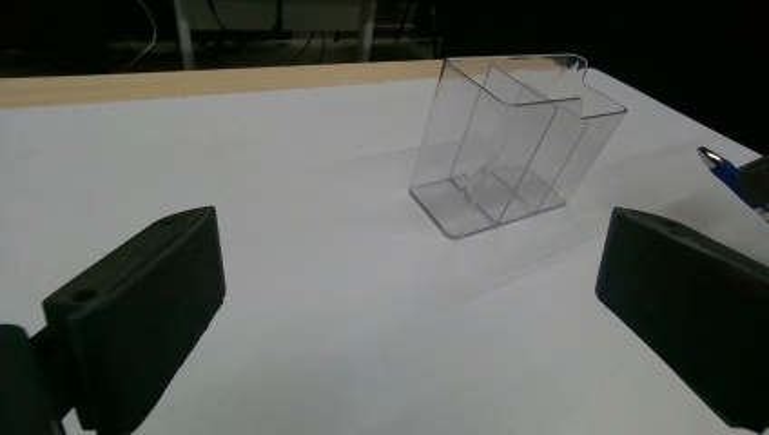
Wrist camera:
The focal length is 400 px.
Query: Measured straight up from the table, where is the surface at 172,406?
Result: 0 mm
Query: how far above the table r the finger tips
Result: 103 mm
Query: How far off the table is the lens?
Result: 182 mm
